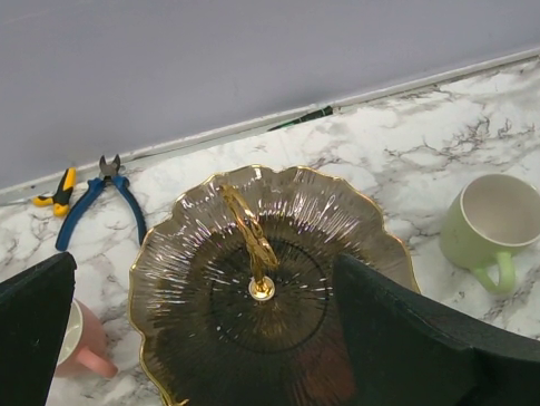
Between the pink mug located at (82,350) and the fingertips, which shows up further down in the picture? In the picture, the pink mug located at (82,350) appears further down.
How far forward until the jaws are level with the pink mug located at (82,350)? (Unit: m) It's 0.084 m.
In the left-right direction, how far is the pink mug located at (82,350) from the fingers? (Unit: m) Looks like 0.128 m left.
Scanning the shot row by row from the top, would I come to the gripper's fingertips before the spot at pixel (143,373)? Yes.
